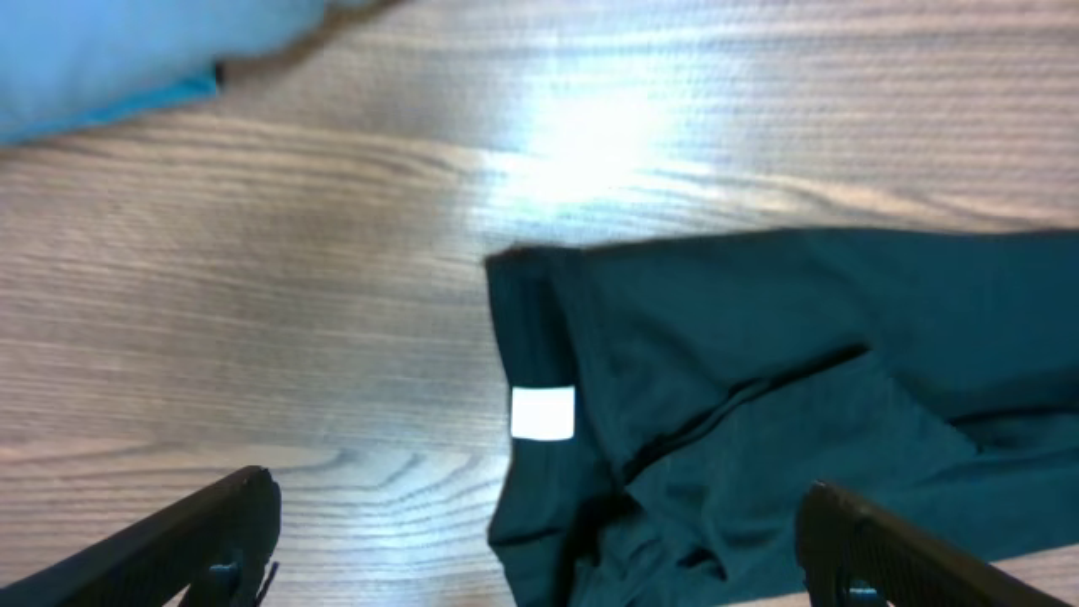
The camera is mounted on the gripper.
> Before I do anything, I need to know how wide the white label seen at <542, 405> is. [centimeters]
3.3
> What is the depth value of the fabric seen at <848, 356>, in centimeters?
30.0
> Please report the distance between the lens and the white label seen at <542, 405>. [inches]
11.4
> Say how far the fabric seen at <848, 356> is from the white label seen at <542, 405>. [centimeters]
17.1
